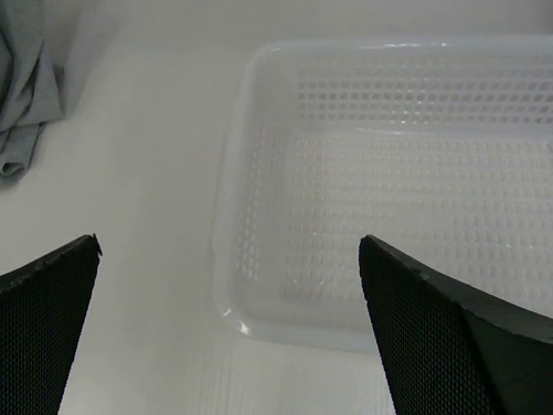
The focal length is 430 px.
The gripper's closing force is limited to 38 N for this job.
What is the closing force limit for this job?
38 N
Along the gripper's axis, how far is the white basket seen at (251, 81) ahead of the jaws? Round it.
0.24 meters.
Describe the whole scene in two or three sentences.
A white plastic basket with a grid of small holes sits on a pale surface, and it looks empty in the part that can be seen. A crumpled grey cloth lies at the upper left. Two dark, textured gripper fingers reach in from the bottom of the view.
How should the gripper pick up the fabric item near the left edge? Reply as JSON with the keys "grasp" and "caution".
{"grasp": "pinch a raised fold from above", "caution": "lift slowly, as the fabric is soft and may slip or unfold"}
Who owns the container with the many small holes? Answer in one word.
Unknown
